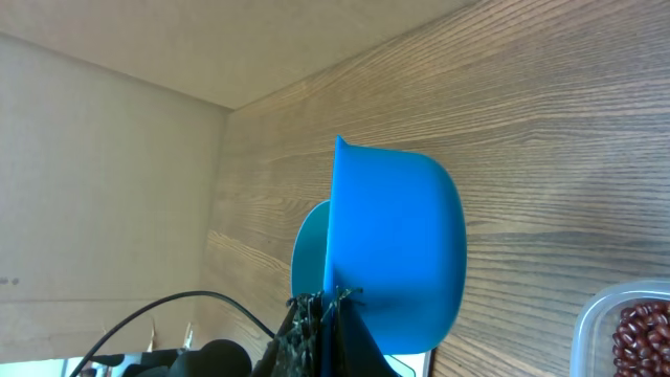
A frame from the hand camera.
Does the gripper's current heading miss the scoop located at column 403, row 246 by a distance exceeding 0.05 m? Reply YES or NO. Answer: NO
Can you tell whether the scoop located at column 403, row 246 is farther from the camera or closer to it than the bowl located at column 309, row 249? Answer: Closer
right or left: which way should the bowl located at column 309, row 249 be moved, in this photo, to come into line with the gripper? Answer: Right
